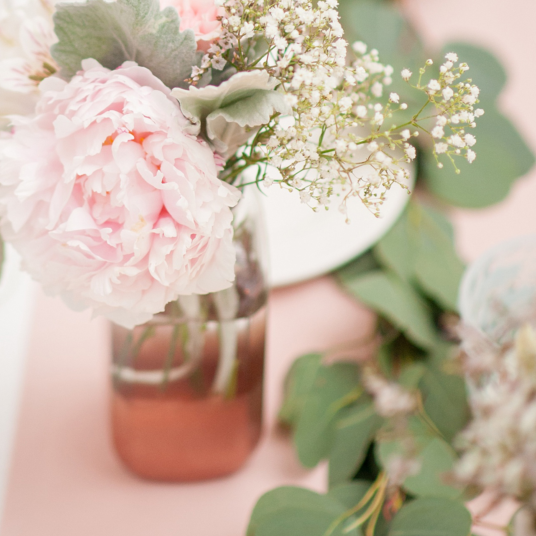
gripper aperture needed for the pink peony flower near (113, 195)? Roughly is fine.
8 centimeters
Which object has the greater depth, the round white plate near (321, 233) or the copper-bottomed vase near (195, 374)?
the round white plate
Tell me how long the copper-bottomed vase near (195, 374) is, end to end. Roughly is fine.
11 centimeters
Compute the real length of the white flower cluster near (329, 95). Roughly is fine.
9 centimeters
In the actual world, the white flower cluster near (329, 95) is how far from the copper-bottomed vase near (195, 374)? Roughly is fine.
14 centimeters
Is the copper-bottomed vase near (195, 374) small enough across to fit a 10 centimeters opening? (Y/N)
Y
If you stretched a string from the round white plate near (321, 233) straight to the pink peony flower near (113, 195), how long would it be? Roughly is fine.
24 centimeters
